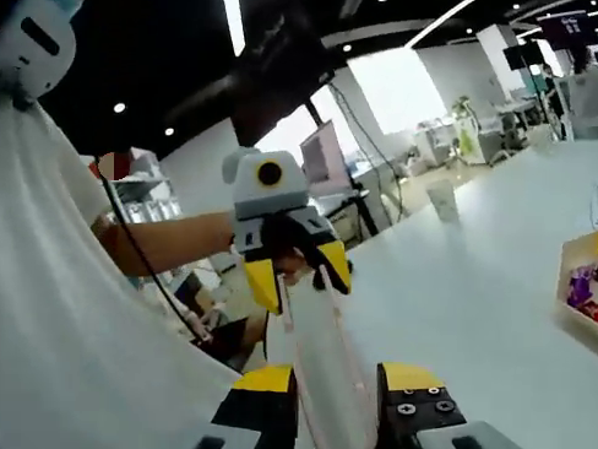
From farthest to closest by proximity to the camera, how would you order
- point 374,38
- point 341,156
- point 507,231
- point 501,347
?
1. point 374,38
2. point 341,156
3. point 507,231
4. point 501,347

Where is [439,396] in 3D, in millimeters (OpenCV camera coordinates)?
(45, 57, 63)

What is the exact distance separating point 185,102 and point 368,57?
3.566 m

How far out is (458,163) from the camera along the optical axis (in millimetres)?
3783

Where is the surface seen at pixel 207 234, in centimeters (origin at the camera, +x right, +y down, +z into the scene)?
(-15.4, 1.5, 41.7)

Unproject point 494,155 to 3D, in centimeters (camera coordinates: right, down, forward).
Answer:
(278.8, -109.5, 290.7)

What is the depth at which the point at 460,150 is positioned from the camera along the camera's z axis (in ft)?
11.239

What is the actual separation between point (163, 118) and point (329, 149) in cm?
368.1

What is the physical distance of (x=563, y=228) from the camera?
0.871ft

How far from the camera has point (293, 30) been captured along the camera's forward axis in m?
0.563

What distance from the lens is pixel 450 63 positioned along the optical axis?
4.241 meters

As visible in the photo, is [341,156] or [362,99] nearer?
[341,156]

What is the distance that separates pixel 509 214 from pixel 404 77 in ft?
17.349

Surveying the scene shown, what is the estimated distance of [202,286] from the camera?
2776 mm

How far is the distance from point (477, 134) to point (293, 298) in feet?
12.114

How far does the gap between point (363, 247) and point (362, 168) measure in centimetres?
193.6

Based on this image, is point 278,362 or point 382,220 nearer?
point 278,362

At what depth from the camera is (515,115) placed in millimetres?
2459

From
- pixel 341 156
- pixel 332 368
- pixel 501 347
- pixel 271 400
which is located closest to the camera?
pixel 271 400

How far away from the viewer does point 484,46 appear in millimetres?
3772

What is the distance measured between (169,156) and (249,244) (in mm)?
4895

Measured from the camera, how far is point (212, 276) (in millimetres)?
3670

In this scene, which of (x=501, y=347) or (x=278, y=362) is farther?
(x=278, y=362)
